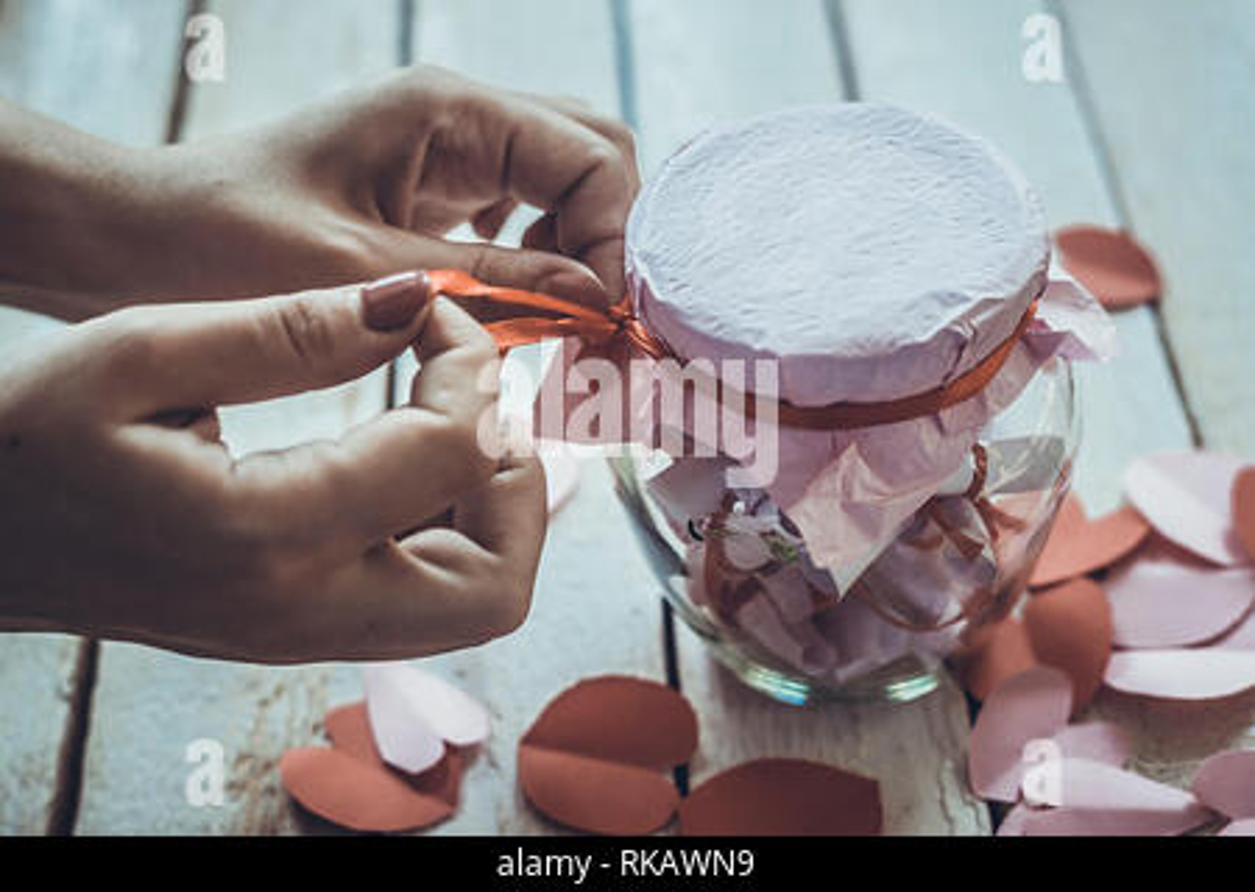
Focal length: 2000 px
est. length of the paper heart at (x=1108, y=806):
0.045 m
est. length of the red paper heart at (x=785, y=801):
0.047 m
est. length of the jar lid at (x=840, y=249):
0.082 m
deeper object, the jar lid at (x=840, y=249) vs the red paper heart at (x=785, y=801):
the red paper heart
